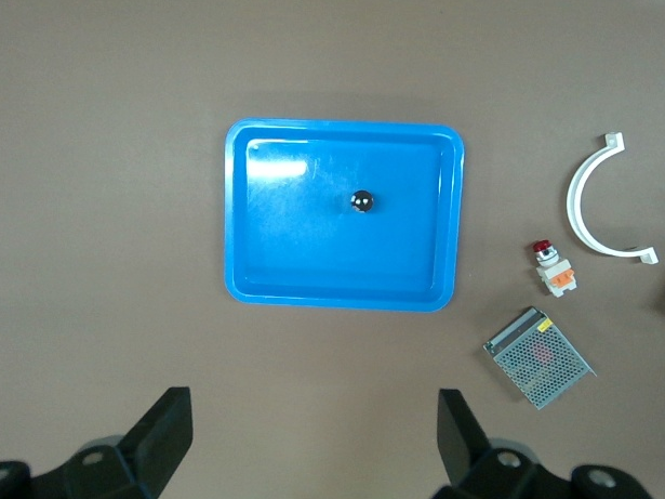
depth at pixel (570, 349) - 0.600 meters
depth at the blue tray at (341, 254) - 0.633 meters
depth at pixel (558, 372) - 0.608 meters
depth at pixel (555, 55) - 0.585 meters
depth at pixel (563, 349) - 0.601 meters
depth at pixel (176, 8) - 0.597 meters
